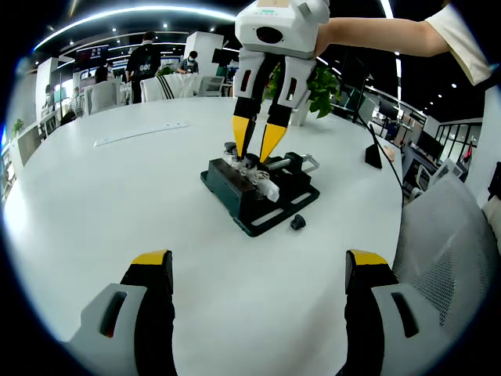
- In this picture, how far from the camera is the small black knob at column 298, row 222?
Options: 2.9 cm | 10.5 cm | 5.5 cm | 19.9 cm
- 19.9 cm
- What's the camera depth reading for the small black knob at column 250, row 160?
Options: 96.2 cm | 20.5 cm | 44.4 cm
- 20.5 cm
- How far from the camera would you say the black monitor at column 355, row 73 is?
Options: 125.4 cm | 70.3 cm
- 125.4 cm
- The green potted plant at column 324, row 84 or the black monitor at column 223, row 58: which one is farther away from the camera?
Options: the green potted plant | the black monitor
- the black monitor
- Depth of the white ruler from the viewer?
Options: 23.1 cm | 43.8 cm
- 43.8 cm
